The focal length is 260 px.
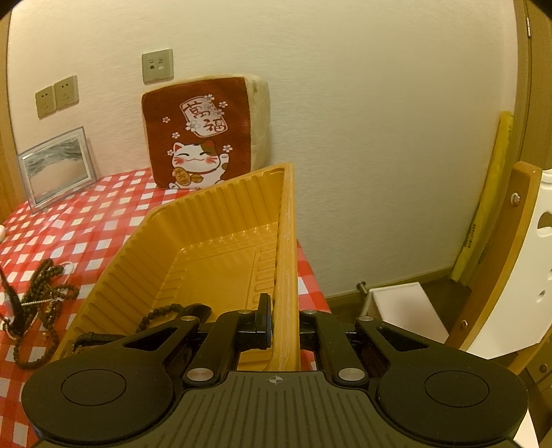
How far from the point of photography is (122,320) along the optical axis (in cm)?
19.6

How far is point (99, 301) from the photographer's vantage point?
0.592 feet

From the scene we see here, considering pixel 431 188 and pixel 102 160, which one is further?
pixel 431 188

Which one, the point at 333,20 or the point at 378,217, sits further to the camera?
the point at 378,217

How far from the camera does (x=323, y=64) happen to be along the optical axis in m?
0.599

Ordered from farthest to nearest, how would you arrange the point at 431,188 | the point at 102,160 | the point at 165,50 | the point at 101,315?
1. the point at 431,188
2. the point at 102,160
3. the point at 165,50
4. the point at 101,315

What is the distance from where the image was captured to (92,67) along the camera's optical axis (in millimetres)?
446

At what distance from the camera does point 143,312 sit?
223 millimetres

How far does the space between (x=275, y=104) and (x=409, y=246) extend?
868 millimetres

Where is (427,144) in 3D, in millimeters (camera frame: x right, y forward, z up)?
(572, 808, 356)

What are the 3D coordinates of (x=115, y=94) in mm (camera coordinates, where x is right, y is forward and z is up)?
(-436, 515, 391)

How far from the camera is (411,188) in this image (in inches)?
35.61

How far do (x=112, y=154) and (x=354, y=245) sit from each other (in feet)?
3.019

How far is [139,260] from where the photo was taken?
0.245 metres

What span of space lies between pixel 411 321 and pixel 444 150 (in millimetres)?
679

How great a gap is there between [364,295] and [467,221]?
0.716m

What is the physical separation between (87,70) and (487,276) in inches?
38.63

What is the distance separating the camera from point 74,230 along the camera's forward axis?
1.308 ft

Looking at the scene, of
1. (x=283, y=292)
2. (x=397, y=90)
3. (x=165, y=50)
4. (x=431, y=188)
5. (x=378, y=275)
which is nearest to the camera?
(x=283, y=292)

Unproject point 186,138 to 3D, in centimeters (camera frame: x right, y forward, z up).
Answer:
(-17.8, 45.7, 19.7)

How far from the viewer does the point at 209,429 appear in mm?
37

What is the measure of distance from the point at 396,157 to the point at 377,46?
0.402 meters

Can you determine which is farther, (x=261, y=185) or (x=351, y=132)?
(x=351, y=132)
